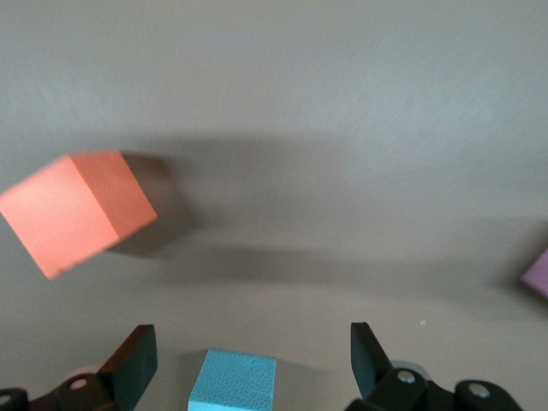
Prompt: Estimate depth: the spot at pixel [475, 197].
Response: Approx. 0.240m.

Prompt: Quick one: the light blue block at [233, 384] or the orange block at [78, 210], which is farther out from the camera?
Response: The light blue block.

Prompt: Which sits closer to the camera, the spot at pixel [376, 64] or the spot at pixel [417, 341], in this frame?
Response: The spot at pixel [376, 64].

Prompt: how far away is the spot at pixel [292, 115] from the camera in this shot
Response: Approx. 0.238m.

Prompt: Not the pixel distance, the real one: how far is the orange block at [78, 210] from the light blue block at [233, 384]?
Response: Approx. 0.167m.

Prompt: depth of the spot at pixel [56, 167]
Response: Approx. 0.204m.

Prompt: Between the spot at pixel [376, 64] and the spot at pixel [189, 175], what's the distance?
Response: Approx. 0.156m.

